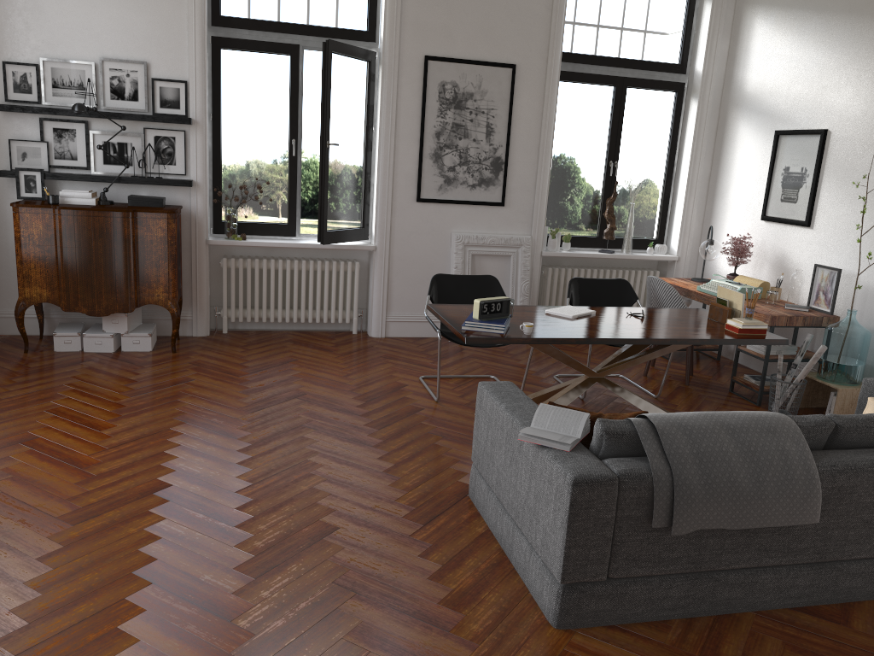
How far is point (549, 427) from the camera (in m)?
3.158
